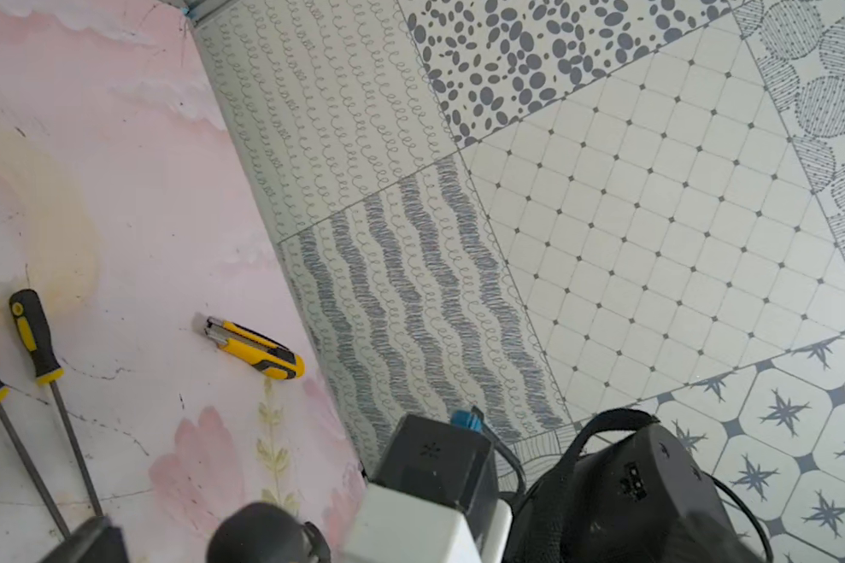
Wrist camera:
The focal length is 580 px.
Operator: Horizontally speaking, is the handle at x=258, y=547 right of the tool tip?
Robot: No
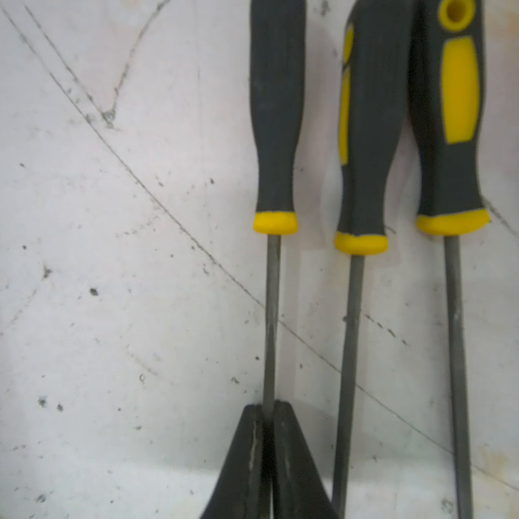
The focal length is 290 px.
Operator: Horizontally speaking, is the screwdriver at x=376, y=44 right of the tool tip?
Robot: Yes
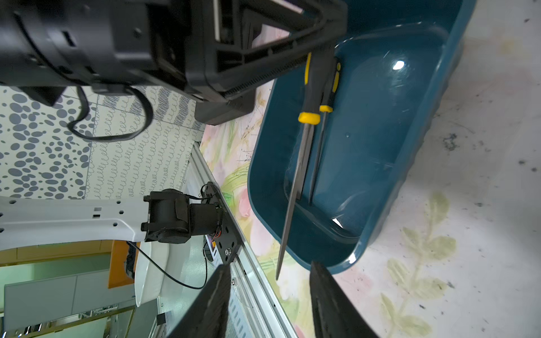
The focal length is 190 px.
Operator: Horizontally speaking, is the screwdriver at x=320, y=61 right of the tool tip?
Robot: Yes
